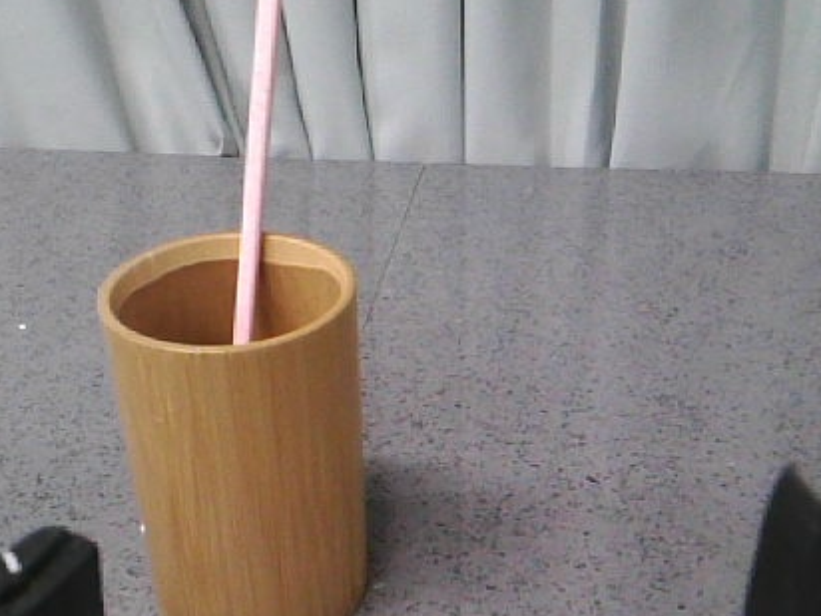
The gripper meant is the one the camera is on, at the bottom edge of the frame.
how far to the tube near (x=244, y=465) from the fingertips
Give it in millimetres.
190 millimetres
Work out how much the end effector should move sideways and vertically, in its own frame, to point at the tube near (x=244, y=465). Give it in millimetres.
left by 52 millimetres, down by 75 millimetres
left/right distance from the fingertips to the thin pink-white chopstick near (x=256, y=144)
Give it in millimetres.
left by 52 millimetres
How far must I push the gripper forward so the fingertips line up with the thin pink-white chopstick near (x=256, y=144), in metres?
0.226 metres
